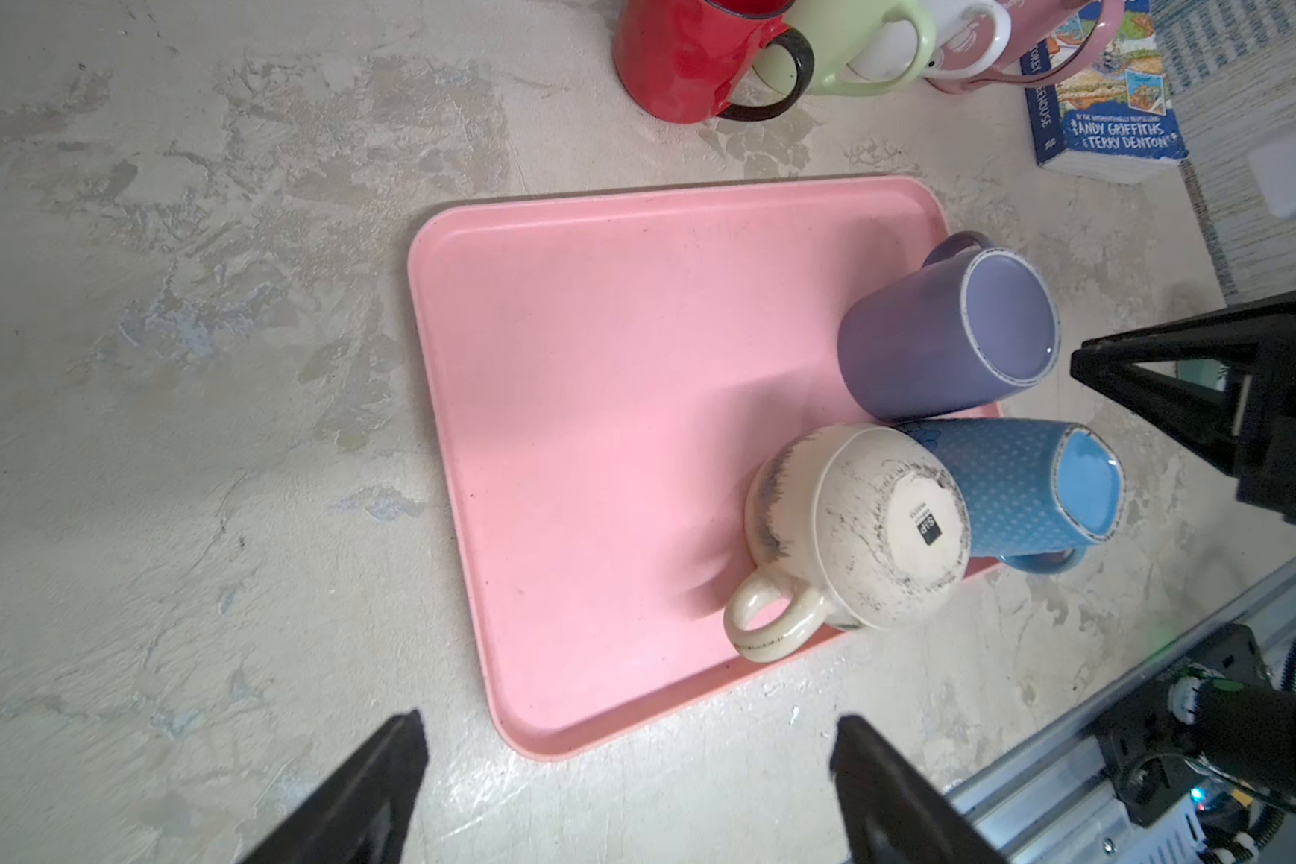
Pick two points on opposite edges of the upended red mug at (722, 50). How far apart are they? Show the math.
Actual size: about 11.7 cm
Edge pixels: (614, 50), (810, 50)
Apparent size = 810 - 614 = 196 px
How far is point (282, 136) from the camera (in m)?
0.262
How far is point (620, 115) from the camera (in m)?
0.324
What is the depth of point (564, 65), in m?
0.318
